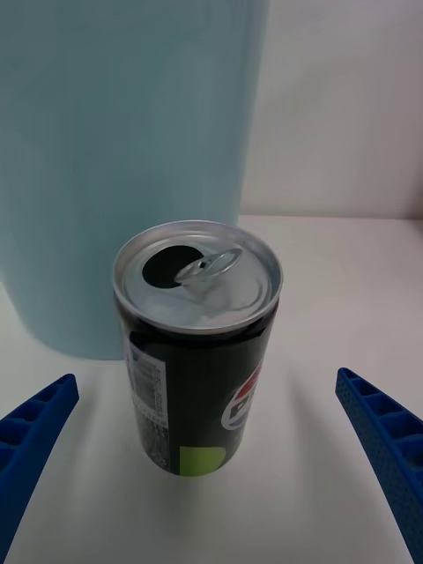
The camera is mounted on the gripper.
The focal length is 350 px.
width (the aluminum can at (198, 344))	4.8 cm
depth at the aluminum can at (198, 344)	9.4 cm
